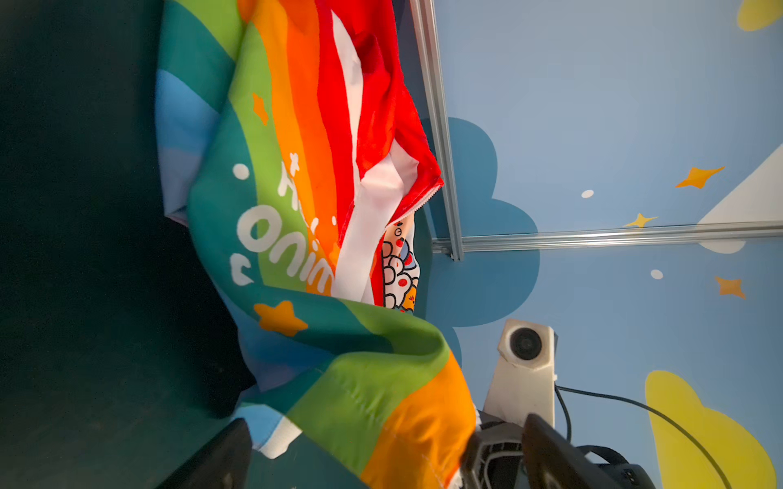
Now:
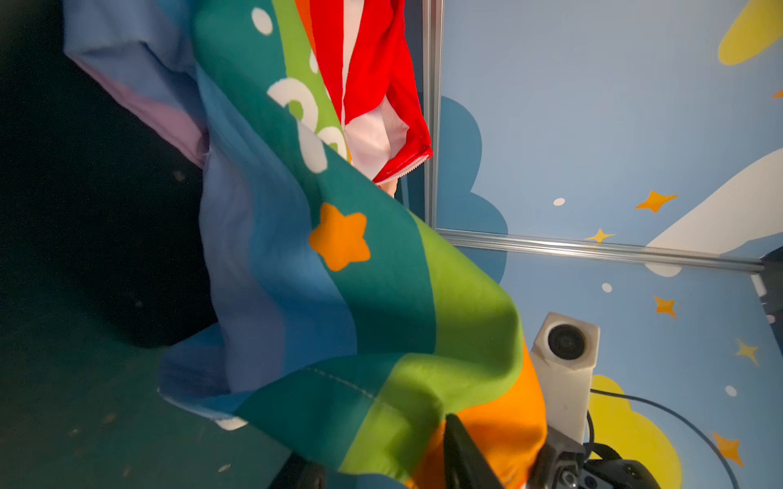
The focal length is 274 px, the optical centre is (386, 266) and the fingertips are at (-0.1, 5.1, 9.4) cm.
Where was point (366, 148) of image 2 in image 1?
[381, 192]
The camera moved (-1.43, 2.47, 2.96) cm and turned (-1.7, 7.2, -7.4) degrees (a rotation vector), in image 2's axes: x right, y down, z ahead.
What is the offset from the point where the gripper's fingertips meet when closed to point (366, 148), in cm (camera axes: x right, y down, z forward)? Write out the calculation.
Match in image 1: (381, 192)
Lens distortion: small
Without the rotation = (381, 192) rotated by (1.7, -7.2, 7.4) degrees = (357, 180)
Shift in y = 180 - 148 = 32 px
Pixels from centre = 180 - 266 = -86 px
Depth = (focal length * move down - pixels from centre * move ahead) / shift = (274 * 2.47 - (-86) * 2.96) / 32 = (676.78 - (-254.56)) / 32 = 931.34 / 32 = 29.1 cm
Right of the camera ≈ -2.2 cm
Down from the camera ≈ -11.8 cm
From the fingertips = (right, down, depth) - fingertips = (-2.2, -11.8, 29.1) - (-0.1, 5.1, 9.4) = (-2.1, -16.9, 19.7) cm
Would closing now pinch that exact spot? no
